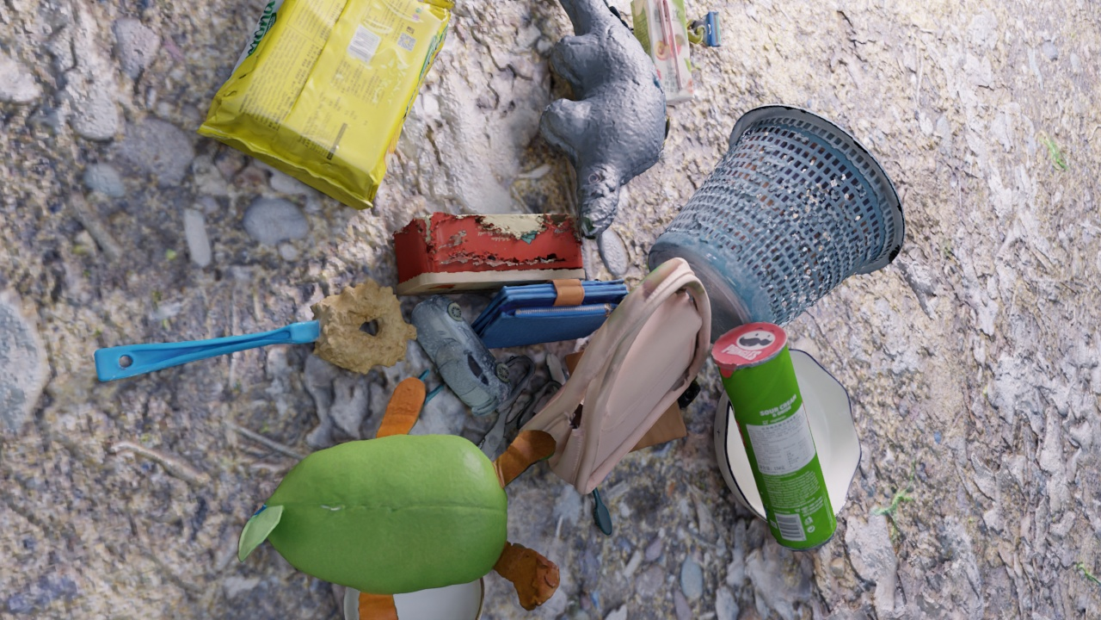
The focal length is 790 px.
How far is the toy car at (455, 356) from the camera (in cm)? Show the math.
Edge pixels: (419, 302), (499, 406)
Real size ≈ 12.1 cm
Apparent size = √((499 − 419)² + (406 − 302)²) = 131 px
Depth = focal length × real size / apparent size = 790 × 12.1 / 131 = 73.0 cm
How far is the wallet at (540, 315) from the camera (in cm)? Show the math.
Edge pixels: (474, 321), (618, 304)
Real size ≈ 13.9 cm
Apparent size = √((618 − 474)² + (321 − 304)²) = 145 px
Depth = focal length × real size / apparent size = 790 × 13.9 / 145 = 75.7 cm
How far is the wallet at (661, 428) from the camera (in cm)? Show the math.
Edge pixels: (582, 350), (659, 444)
Real size ≈ 12.5 cm
Apparent size = √((659 − 582)² + (444 − 350)²) = 122 px
Depth = focal length × real size / apparent size = 790 × 12.5 / 122 = 80.9 cm
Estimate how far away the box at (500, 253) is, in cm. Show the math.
Edge pixels: (394, 256), (581, 241)
Real size ≈ 17.6 cm
Apparent size = √((581 − 394)² + (256 − 241)²) = 188 px
Depth = focal length × real size / apparent size = 790 × 17.6 / 188 = 74.0 cm
